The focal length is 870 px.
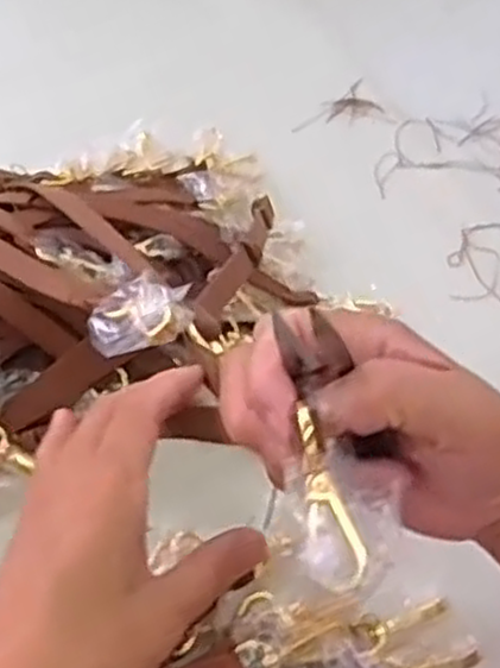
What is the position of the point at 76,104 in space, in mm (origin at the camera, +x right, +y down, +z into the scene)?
(-138, -183, 673)

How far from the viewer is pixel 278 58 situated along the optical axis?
68.5cm

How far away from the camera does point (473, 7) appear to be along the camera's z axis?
2.384ft

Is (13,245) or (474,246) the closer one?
(13,245)

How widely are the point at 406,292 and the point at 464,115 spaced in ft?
0.54

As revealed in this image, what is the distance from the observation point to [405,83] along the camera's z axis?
0.66 m

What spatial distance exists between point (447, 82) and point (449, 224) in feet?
0.48

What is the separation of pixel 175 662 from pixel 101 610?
0.457 ft

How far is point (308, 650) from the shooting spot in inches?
16.66

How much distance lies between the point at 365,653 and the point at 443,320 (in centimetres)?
21.8

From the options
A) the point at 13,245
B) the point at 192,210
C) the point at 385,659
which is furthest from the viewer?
the point at 192,210

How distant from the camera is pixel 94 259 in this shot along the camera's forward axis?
49.8 cm

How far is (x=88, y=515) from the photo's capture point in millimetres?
321

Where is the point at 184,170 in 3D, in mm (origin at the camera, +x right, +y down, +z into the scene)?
(-45, -113, 592)

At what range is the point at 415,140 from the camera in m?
0.63

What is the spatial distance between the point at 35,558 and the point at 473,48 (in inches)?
21.57

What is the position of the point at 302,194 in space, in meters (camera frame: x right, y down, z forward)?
(0.037, -0.099, 0.610)

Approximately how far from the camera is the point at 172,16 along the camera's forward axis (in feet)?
2.36

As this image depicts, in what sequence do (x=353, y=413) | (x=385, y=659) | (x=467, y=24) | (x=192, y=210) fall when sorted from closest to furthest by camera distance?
(x=353, y=413)
(x=385, y=659)
(x=192, y=210)
(x=467, y=24)

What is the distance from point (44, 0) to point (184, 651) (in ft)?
1.91

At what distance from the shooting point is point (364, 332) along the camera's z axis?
318mm

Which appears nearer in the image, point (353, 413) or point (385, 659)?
point (353, 413)

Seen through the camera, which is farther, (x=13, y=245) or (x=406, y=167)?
(x=406, y=167)
